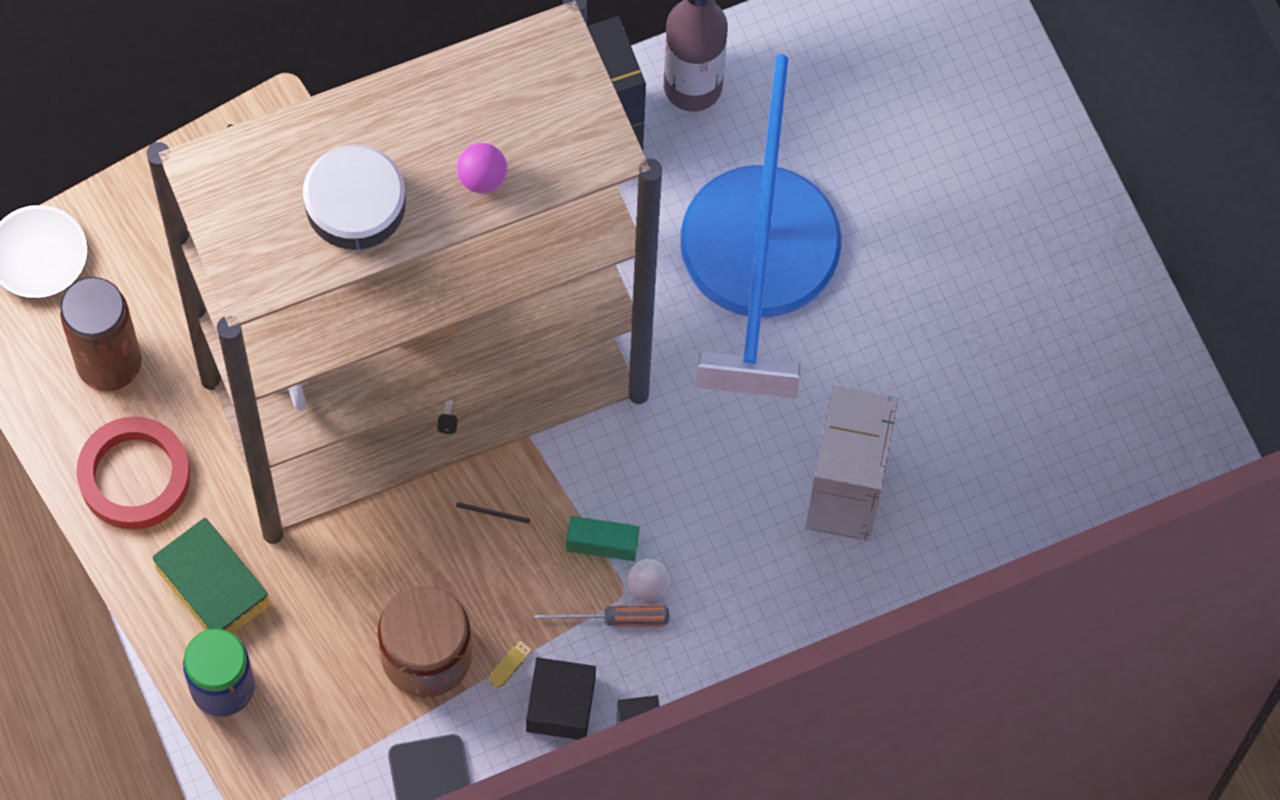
the sponge at pixel <211, 579> distance to camera	12.9 feet
the box at pixel <560, 698> camera depth	12.8 feet
point <214, 640> range from camera	12.6 feet
closer to viewer point <88, 596> vs point <323, 360>	point <323, 360>
